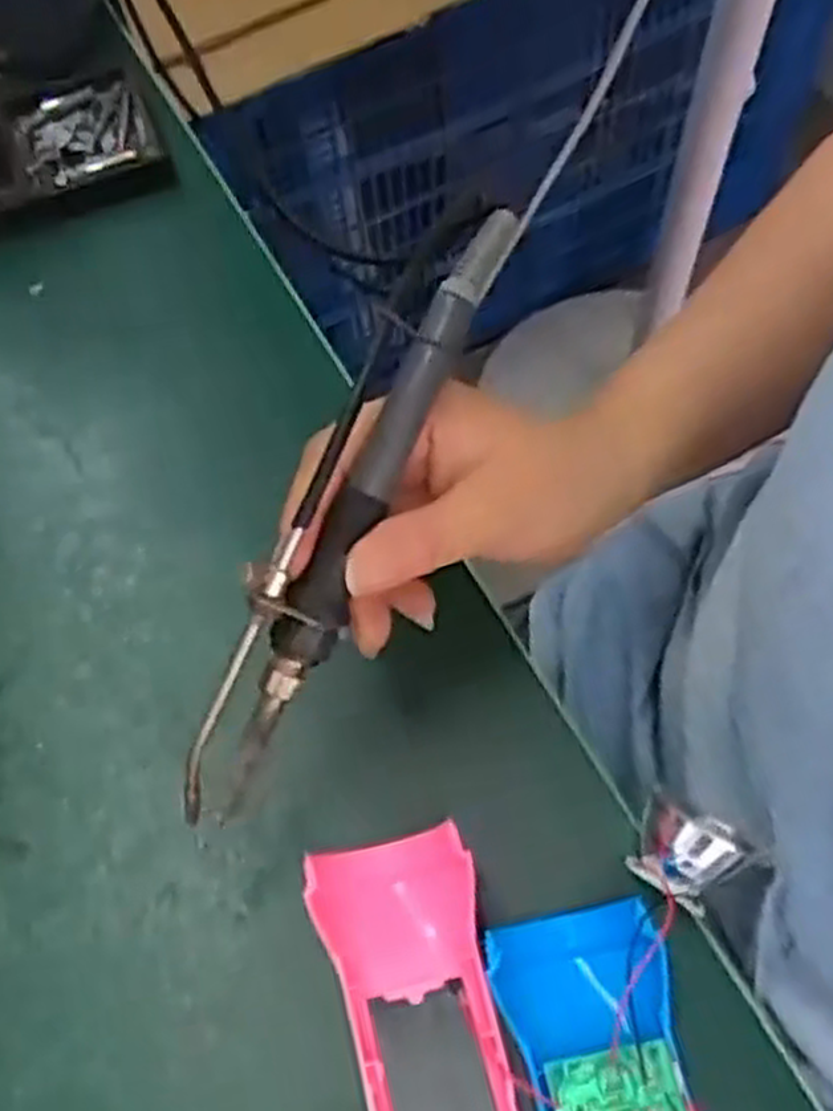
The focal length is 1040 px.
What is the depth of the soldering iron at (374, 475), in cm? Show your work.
Edge pixels: (472, 215), (190, 825)
True span across the line of sight ≈ 19.8 cm
Span in the image = sqrt((472 - 190)^2 + (825 - 215)^2) = 672 px
Distance = focal length * true span / span in the image = 1040 * 19.8 / 672 = 30.6 cm
